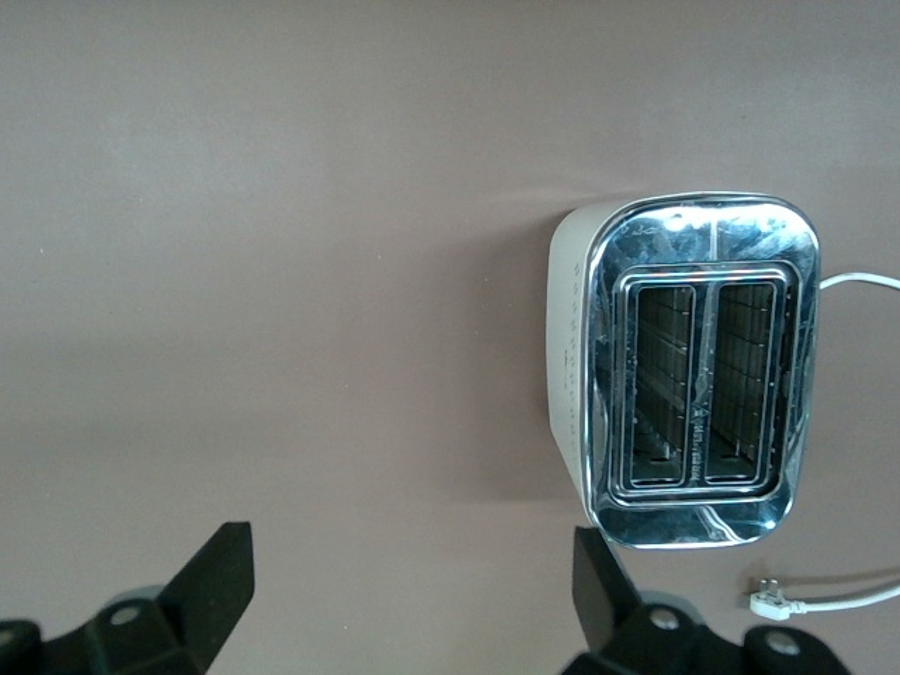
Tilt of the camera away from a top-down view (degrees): 13
